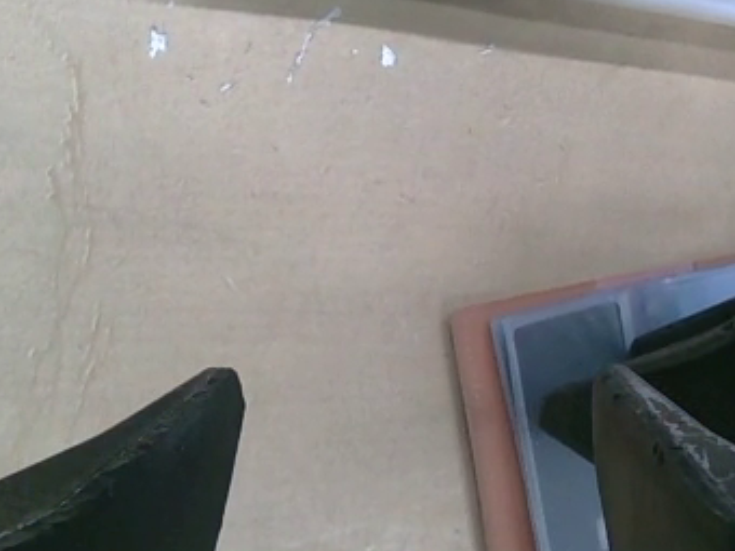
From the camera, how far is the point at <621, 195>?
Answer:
I'd say 29.7 cm.
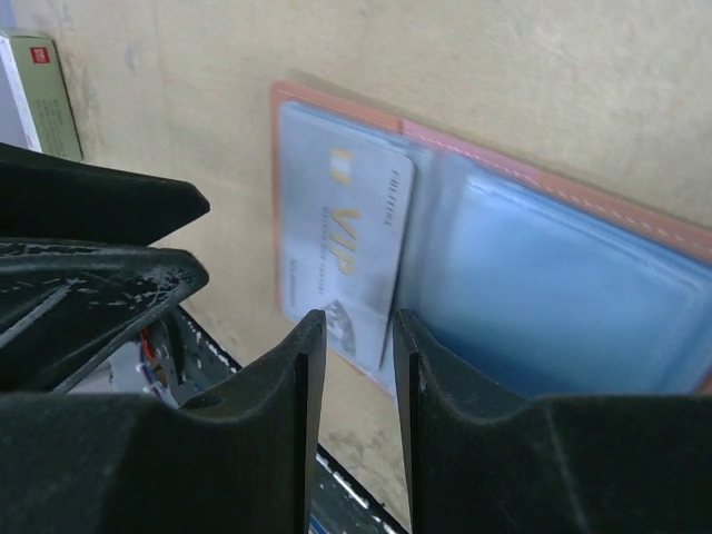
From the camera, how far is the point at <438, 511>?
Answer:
I'd say 7.4 cm.
